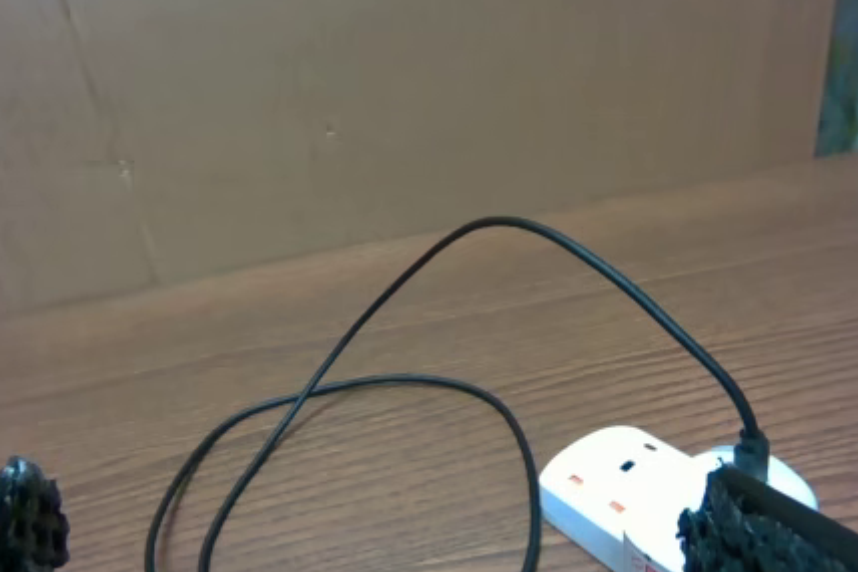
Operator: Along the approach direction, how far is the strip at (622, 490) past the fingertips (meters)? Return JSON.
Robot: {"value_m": 0.15}
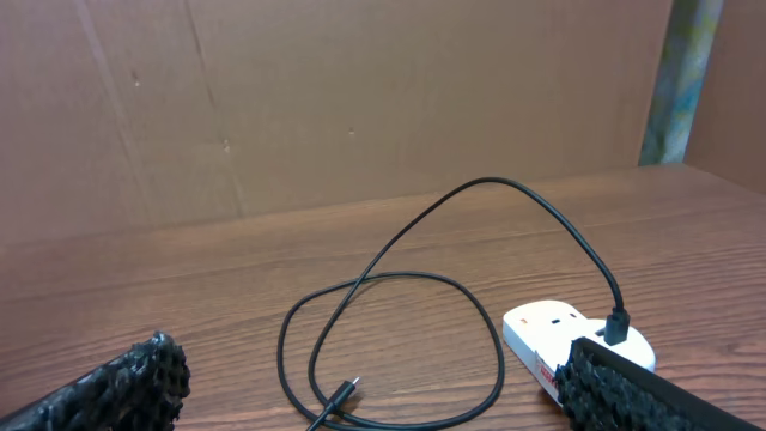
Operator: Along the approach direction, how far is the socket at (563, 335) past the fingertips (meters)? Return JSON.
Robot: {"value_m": 0.15}
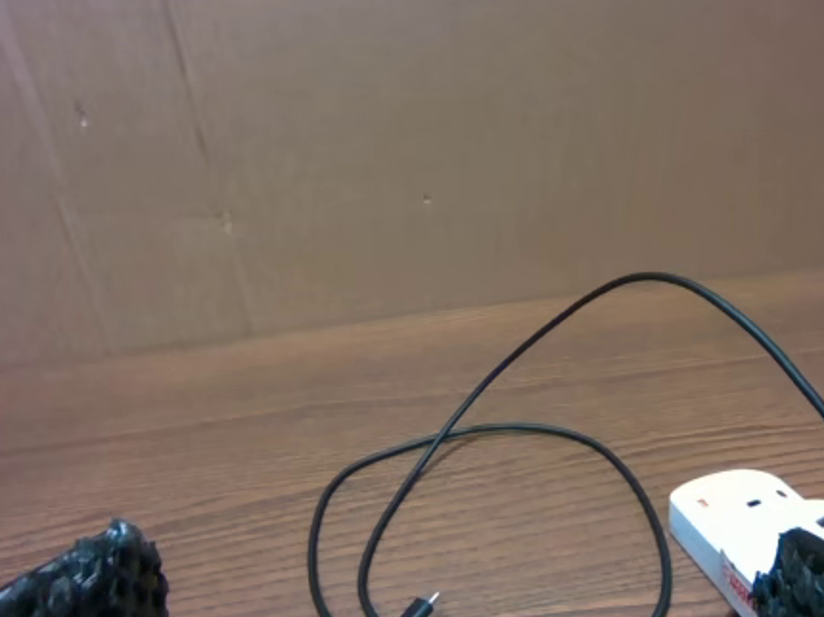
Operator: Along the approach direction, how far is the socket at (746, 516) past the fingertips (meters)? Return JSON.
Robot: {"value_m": 0.17}
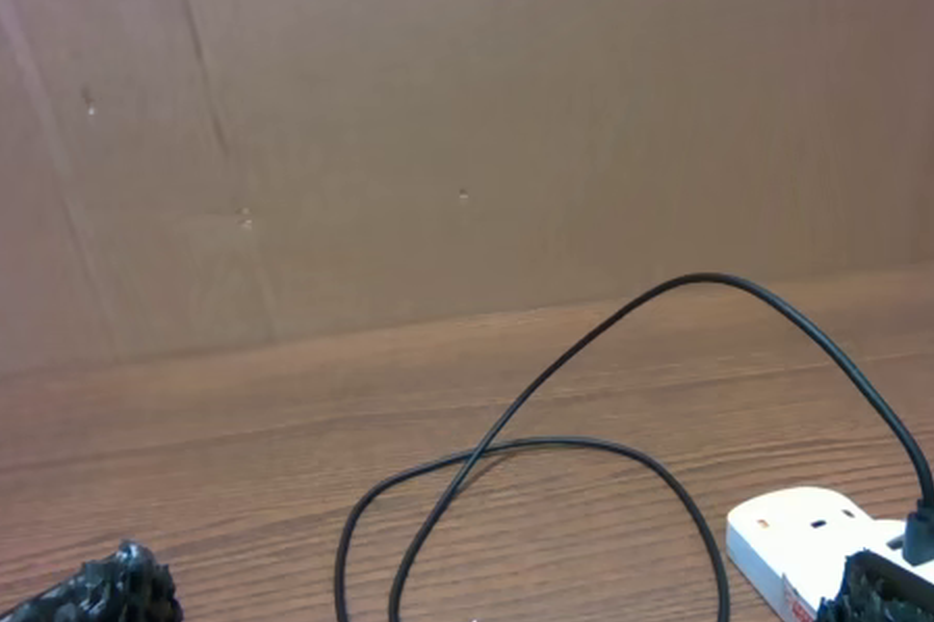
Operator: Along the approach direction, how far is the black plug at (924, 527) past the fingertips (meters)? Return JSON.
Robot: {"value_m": 0.12}
